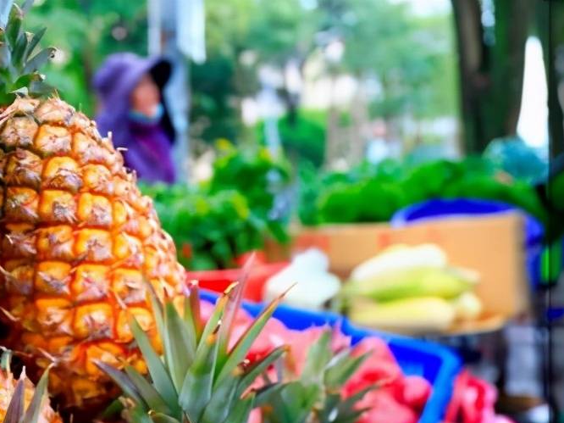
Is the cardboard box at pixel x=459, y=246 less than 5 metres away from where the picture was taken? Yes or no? Yes.
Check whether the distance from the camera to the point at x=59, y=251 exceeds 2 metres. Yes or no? No.
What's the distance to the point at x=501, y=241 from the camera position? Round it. The point at x=501, y=241 sits about 185 centimetres away.
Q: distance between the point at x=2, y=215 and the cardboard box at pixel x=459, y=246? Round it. Estimated: 126 centimetres.
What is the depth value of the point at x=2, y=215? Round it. Estimated at 81 centimetres.
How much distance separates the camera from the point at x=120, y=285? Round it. Somewhere near 82 centimetres.
